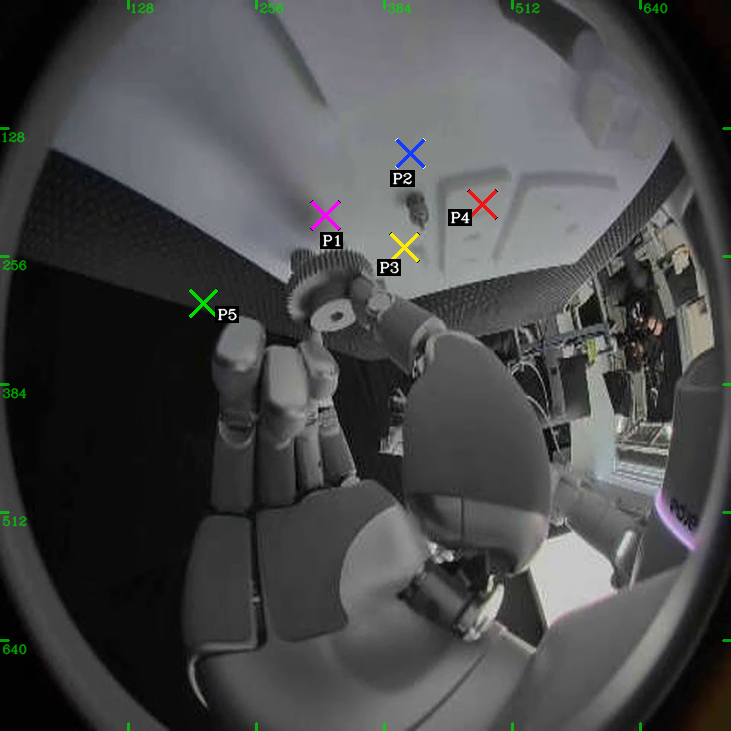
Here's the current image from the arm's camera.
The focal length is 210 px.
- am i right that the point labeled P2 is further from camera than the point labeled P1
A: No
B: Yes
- A
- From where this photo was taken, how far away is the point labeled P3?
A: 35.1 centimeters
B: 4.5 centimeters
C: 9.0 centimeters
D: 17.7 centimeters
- D
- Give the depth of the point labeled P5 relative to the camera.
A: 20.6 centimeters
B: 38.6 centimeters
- A
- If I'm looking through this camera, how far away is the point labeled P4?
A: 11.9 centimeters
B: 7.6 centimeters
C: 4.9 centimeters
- A
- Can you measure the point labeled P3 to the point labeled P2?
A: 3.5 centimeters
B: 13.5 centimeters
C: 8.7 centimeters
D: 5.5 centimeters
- C
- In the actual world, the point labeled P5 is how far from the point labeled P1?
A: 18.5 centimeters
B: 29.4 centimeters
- A
